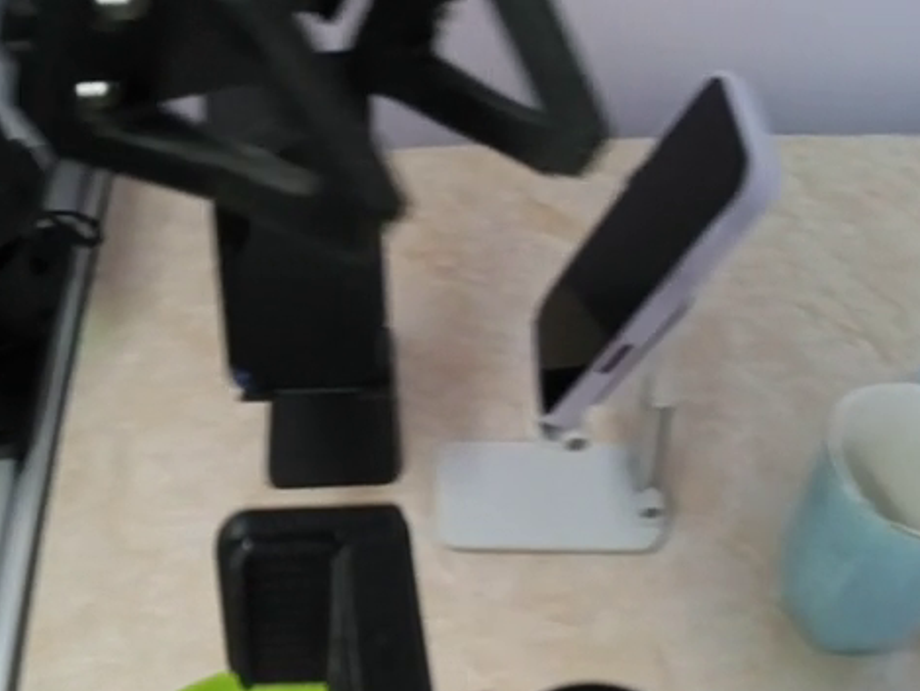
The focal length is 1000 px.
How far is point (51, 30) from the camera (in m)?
0.173
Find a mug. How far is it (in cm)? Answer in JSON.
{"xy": [875, 554], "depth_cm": 36.1}
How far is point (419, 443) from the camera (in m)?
0.531
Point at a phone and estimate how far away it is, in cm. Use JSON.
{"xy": [688, 206], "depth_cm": 34.2}
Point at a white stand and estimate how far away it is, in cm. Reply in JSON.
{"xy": [566, 494], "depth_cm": 49.3}
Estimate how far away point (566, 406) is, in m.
0.399
